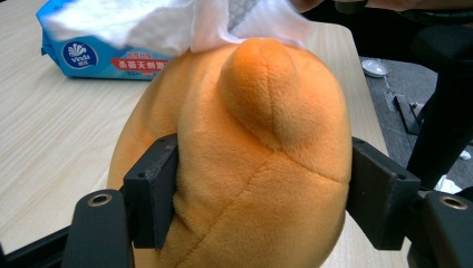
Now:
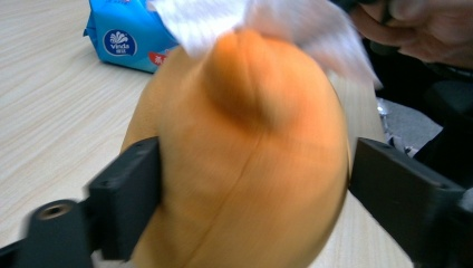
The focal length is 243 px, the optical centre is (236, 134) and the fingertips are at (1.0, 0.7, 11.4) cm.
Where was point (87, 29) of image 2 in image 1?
[44, 47]
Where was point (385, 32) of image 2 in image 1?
out of view
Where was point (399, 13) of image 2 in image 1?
out of view
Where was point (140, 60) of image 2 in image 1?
[104, 69]
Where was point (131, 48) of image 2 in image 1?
[92, 58]
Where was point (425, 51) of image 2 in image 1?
[394, 1]
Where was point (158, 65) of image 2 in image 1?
[125, 69]
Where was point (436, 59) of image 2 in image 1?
[409, 6]
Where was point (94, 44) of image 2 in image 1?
[55, 61]
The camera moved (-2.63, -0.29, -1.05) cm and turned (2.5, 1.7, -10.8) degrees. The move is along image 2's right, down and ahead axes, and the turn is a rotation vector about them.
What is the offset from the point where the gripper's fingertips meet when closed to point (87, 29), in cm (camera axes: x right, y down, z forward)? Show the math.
In image 1: (44, 47)
Lens distortion: small
Without the rotation = (44, 47) rotated by (-2.5, -1.7, 10.8) degrees = (55, 22)
Shift in x = 55 − 87 = -32 px
Pixels from centre = 55 − 236 = -181 px
Depth = (focal length × move right − pixels from centre × move ahead) / shift = (243 × (-2.63) − (-181) × (-1.05)) / (-32) = (-639.09 − 190.05) / (-32) = -829.14 / (-32) = 25.9 cm
Right of the camera ≈ -16.1 cm
Down from the camera ≈ -11.3 cm
From the fingertips = (right, down, depth) − fingertips = (-16.1, -11.3, 25.9) − (1.0, 0.7, 11.4) = (-17.1, -12.0, 14.5) cm
Between the fingers? no
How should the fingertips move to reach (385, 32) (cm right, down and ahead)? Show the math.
In image 1: out of view, so can't triangulate
Depth ≈ 17.3 cm
Right of the camera = (x − centre x) × depth / focal length = (385 − 236) × 17.3 / 243 = 10.6 cm
Down from the camera = (y − centre y) × depth / focal length = (32 − 134) × 17.3 / 243 = -7.3 cm
From the fingertips = (right, down, depth) − fingertips = (10.6, -7.3, 17.3) − (1.0, 0.7, 11.4) = (9.6, -8.0, 5.9) cm
Between the fingers? no
